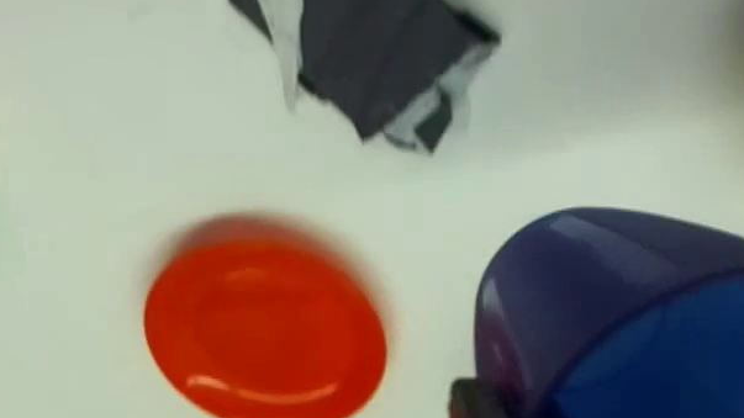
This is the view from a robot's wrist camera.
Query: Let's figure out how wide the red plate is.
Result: About 3.8 inches
